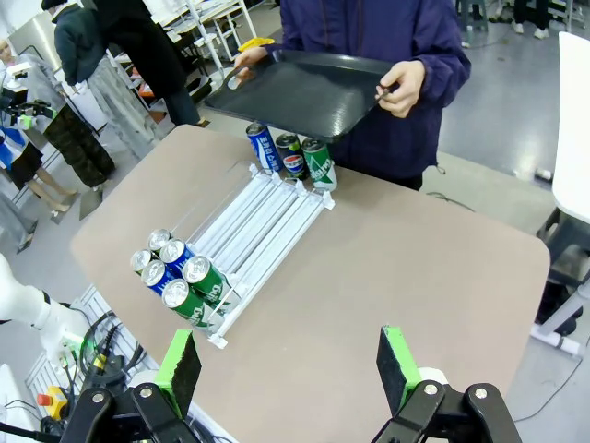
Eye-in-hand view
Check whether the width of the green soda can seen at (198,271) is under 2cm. No.
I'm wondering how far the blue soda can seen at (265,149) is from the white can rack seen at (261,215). Around 15.5cm.
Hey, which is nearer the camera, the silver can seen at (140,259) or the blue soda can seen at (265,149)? The silver can.
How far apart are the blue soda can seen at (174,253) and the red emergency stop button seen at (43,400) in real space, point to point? Around 66.9cm.
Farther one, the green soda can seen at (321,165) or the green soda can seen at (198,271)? The green soda can seen at (321,165).
